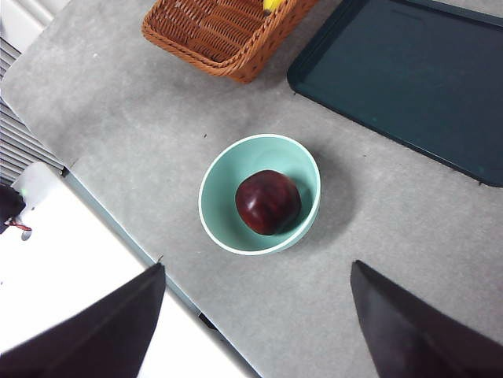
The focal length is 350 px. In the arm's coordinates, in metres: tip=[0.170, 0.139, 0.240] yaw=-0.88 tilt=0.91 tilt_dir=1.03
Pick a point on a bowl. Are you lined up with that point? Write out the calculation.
Bowl: at (216, 185)
Where the gripper would land if it went straight down: (354, 331)
Gap right in the picture ≈ -0.110 m
Gap up in the picture ≈ 0.131 m
Picture right, in the arm's axes = (cos(yaw), sin(yaw)) = (cos(-0.88), sin(-0.88)) = (0.637, -0.771)
Picture up, in the arm's axes = (-sin(yaw), cos(yaw)) = (0.771, 0.637)
Move = gap right × picture right + gap up × picture up = -0.110 × (0.637, -0.771) + 0.131 × (0.771, 0.637) = (0.031, 0.168) m
New position = tip + move = (0.170, 0.139) + (0.031, 0.168) = (0.201, 0.307) m
Length of the move = √(0.031² + 0.168²) = 0.171 m
Lined up (within 0.02 m)? 0.171 ≥ 0.02, so no
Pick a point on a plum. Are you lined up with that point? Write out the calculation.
Plum: at (267, 201)
Where the gripper would land if it went straight down: (354, 331)
Gap right in the picture ≈ -0.055 m
Gap up in the picture ≈ 0.103 m
Picture right, in the arm's axes = (cos(yaw), sin(yaw)) = (cos(-0.88), sin(-0.88)) = (0.637, -0.771)
Picture up, in the arm's axes = (-sin(yaw), cos(yaw)) = (0.771, 0.637)
Move = gap right × picture right + gap up × picture up = -0.055 × (0.637, -0.771) + 0.103 × (0.771, 0.637) = (0.044, 0.108) m
New position = tip + move = (0.170, 0.139) + (0.044, 0.108) = (0.214, 0.247) m
Length of the move = √(0.044² + 0.108²) = 0.117 m
Lined up (within 0.02 m)? 0.117 ≥ 0.02, so no
